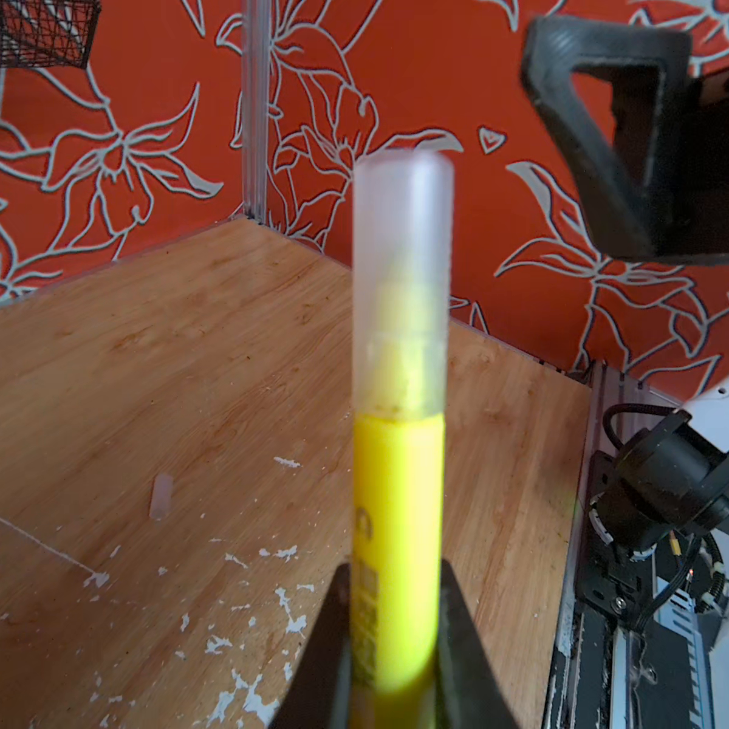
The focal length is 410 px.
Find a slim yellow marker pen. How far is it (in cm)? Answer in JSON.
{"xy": [389, 702], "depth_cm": 6.7}
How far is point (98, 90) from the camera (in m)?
0.540
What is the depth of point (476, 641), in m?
0.072
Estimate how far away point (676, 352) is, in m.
0.644
